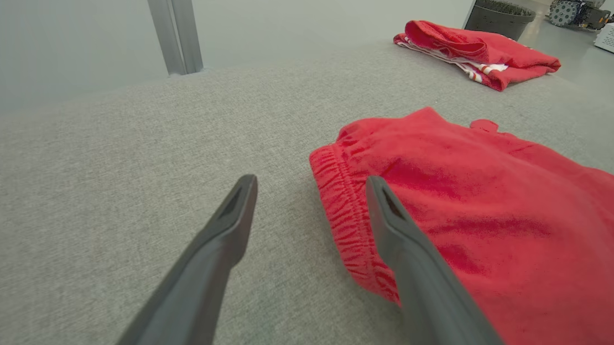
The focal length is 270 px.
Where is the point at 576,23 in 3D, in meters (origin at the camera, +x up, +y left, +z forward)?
(1.229, -2.222, 2.103)

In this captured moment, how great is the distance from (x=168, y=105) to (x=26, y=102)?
17.26 inches

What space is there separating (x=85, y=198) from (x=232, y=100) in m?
0.14

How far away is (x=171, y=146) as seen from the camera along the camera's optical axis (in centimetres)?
20.2

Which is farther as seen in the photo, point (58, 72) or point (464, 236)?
point (58, 72)

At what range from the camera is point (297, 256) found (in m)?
0.15

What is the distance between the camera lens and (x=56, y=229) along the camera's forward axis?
146 mm

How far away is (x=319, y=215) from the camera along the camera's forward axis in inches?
6.59

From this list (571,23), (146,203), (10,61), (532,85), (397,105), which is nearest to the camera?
(146,203)

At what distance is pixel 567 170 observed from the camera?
175mm

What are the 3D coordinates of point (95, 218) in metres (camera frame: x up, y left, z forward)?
(-0.027, 0.123, 0.153)

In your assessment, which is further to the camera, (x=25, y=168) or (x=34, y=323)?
(x=25, y=168)

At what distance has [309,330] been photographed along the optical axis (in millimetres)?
124

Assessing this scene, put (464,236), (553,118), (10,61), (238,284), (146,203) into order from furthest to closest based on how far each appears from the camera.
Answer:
1. (10,61)
2. (553,118)
3. (146,203)
4. (238,284)
5. (464,236)

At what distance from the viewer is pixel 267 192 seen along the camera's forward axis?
0.581ft

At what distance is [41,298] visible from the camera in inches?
4.72

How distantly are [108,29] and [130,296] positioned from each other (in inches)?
21.17

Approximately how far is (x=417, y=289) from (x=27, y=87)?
671 mm

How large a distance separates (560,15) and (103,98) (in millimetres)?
3248

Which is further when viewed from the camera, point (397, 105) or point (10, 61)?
point (10, 61)

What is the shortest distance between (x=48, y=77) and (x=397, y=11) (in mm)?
878

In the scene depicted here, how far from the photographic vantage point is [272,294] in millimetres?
133

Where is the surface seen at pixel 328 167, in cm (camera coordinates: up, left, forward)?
(0.3, -1.1, 13.6)
